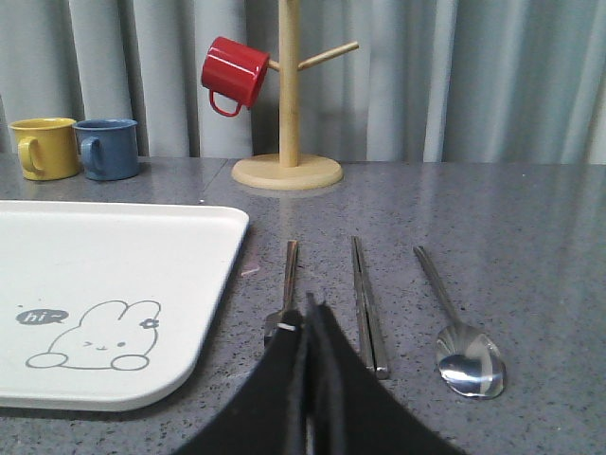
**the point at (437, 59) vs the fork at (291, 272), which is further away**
the point at (437, 59)

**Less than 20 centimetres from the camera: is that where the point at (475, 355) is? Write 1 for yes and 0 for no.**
0

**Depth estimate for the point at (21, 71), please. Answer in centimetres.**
approximately 68.1 centimetres

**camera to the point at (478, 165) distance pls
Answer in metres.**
approximately 0.687 metres

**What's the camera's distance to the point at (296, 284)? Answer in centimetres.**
approximately 34.7 centimetres

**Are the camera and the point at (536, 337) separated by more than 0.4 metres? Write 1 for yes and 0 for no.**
0

